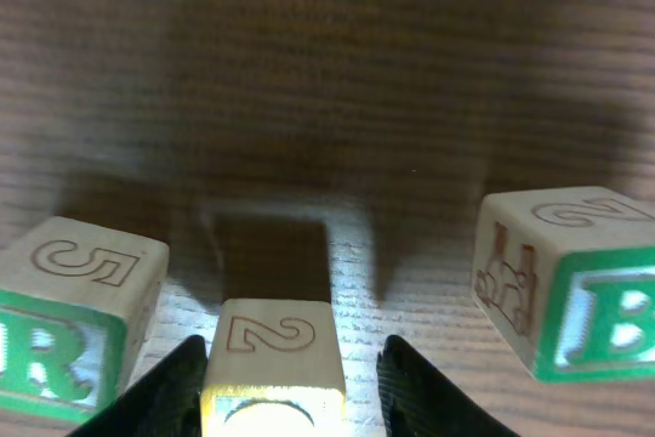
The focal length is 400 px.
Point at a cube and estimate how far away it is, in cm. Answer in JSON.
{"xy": [57, 301], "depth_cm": 7.0}
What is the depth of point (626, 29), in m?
0.081
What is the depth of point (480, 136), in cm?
8.9
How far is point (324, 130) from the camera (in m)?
0.088
